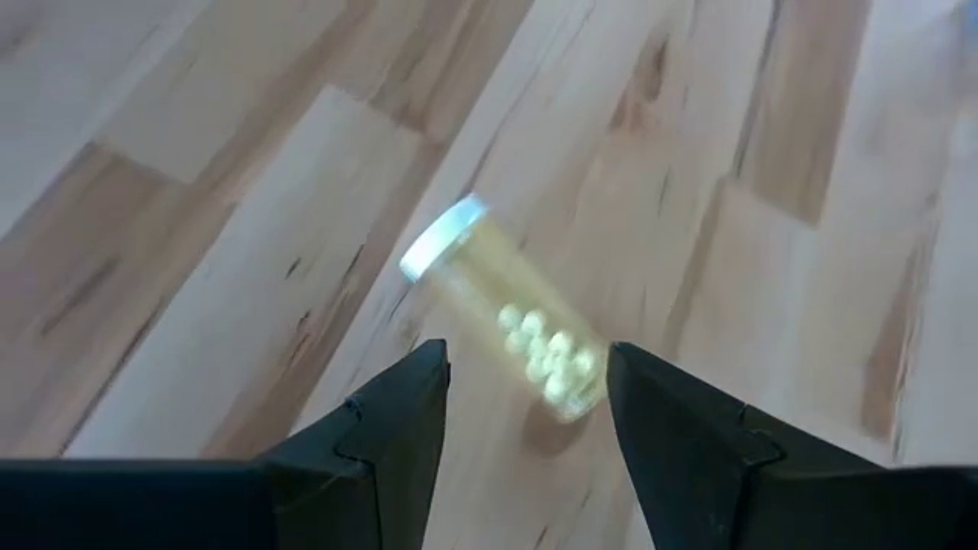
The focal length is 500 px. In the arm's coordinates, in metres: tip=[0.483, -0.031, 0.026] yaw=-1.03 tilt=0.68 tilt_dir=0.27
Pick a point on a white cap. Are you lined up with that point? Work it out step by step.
White cap: at (443, 234)
Spot straight below the gripper: (500, 381)
Gap right in the image ≈ -0.020 m
Gap up in the image ≈ 0.037 m
Image right, in the arm's axes = (cos(yaw), sin(yaw)) = (cos(-1.03), sin(-1.03)) = (0.515, -0.857)
Image up, in the arm's axes = (-sin(yaw), cos(yaw)) = (0.857, 0.515)
Move = gap right · image right + gap up · image up = -0.020 · (0.515, -0.857) + 0.037 · (0.857, 0.515) = (0.021, 0.036) m
Target = tip + move = (0.483, -0.031) + (0.021, 0.036) = (0.504, 0.005) m
Distance to move = √(0.021² + 0.036²) = 0.042 m
Lined up (within 0.02 m)? 0.042 ≥ 0.02, so no
